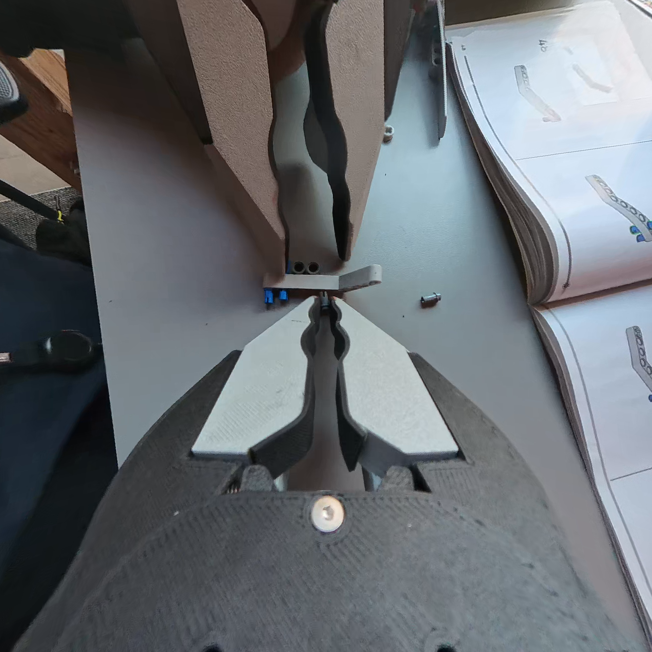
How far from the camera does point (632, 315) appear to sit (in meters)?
0.15

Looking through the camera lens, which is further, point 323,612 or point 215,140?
point 215,140

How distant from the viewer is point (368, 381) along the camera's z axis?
0.08 metres

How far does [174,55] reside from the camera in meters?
0.08

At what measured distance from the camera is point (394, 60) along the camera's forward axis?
0.356 ft

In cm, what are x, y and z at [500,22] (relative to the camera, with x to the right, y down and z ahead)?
(11.7, -20.3, 18.3)

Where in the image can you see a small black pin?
(323,302)

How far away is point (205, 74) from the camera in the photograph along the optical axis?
0.293 ft

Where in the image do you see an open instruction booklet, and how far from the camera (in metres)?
[582,176], 0.149 metres

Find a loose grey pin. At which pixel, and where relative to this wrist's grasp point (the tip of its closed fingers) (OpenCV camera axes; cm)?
(430, 298), offset (5.9, -0.1, -0.1)

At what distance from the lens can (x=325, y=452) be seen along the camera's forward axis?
0.469 feet

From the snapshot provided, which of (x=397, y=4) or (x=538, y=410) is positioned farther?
(x=538, y=410)

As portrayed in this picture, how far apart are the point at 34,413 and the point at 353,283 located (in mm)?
230

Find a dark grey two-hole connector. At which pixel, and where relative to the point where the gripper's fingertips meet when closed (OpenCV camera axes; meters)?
(305, 267), offset (-0.011, -0.019, 0.004)

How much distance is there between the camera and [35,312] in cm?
20.7

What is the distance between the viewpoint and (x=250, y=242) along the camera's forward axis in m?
0.16

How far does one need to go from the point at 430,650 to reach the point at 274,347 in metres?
0.08

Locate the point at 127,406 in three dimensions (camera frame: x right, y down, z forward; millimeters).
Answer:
(-105, 43, 145)

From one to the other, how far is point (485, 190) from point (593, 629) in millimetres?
190

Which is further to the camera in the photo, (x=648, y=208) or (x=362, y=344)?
(x=648, y=208)

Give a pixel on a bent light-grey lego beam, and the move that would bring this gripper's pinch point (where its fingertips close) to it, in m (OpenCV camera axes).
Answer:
(319, 282), offset (-0.003, -0.010, -0.001)

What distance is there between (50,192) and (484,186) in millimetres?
1399
